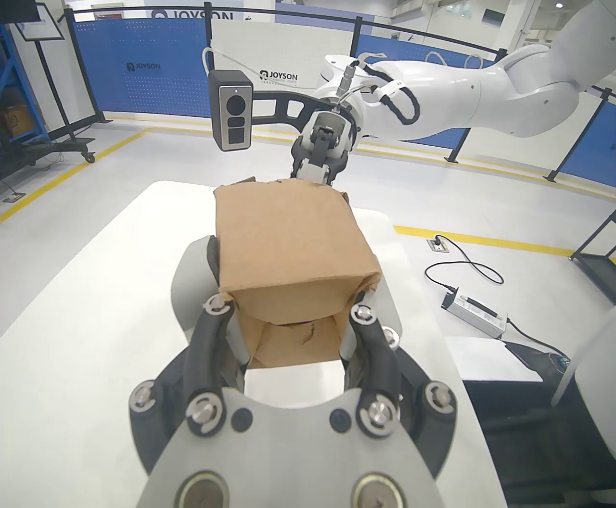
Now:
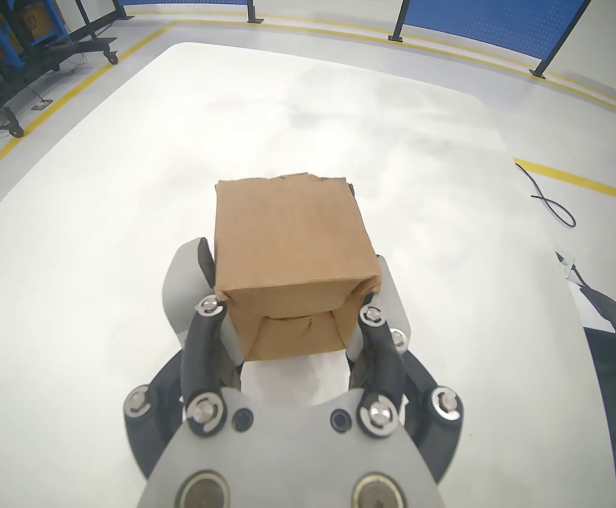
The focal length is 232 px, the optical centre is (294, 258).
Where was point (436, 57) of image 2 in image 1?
[368, 156]
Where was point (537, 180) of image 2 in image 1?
[463, 248]
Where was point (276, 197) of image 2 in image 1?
moved
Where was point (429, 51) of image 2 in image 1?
[363, 152]
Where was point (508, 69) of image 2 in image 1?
[427, 160]
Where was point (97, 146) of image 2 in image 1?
[90, 280]
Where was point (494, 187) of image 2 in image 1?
[394, 289]
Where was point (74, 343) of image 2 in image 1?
[80, 456]
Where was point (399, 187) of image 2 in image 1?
hidden
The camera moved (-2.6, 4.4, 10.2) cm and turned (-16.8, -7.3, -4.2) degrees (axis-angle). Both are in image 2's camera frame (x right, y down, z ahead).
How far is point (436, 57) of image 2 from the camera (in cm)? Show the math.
Same point in image 1: (368, 156)
Lens distortion: too large to triangulate
Estimated depth: about 202.3 cm
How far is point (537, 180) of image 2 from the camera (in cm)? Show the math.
Same point in image 1: (463, 248)
Lens distortion: too large to triangulate
Estimated depth: about 123.0 cm
